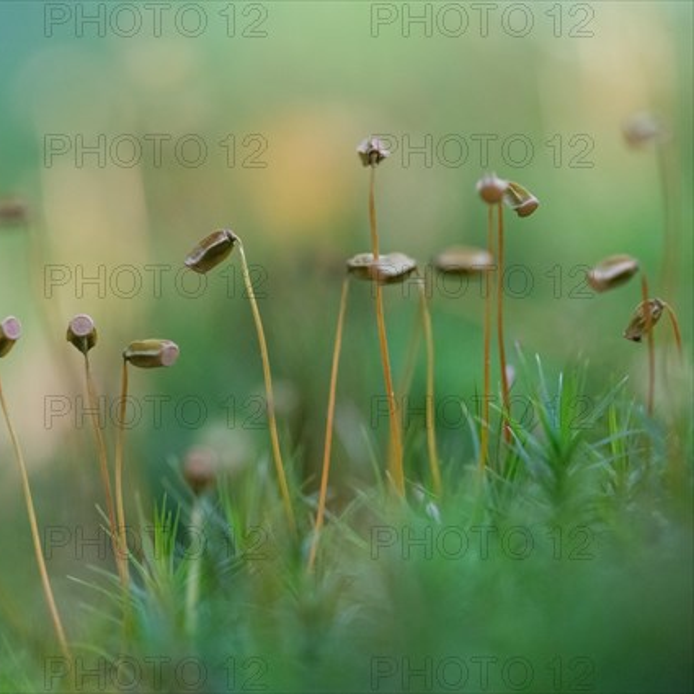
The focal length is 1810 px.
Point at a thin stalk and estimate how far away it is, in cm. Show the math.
Location: (387, 363)
Opposite edges: (371, 167), (400, 493)
Apparent size = √((400 - 371)² + (493 - 167)²) = 327 px
Physical size ≈ 2.6 cm
Distance from the camera = focal length × physical size / apparent size = 1810 × 2.6 / 327 = 14.4 cm
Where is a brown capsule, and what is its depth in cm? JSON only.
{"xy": [381, 266], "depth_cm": 13.6}
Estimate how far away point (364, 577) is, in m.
0.127
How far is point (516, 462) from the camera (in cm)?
13.9
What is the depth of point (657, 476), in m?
0.130
